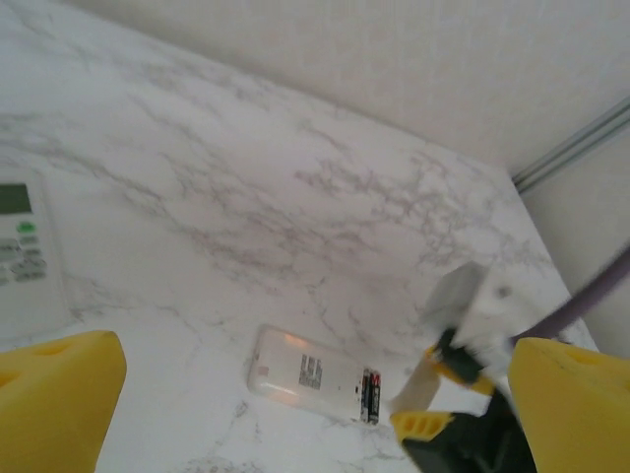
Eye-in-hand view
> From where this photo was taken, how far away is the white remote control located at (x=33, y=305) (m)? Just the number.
0.256
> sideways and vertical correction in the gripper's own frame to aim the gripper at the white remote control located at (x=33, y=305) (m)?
left by 0.191 / down by 0.095
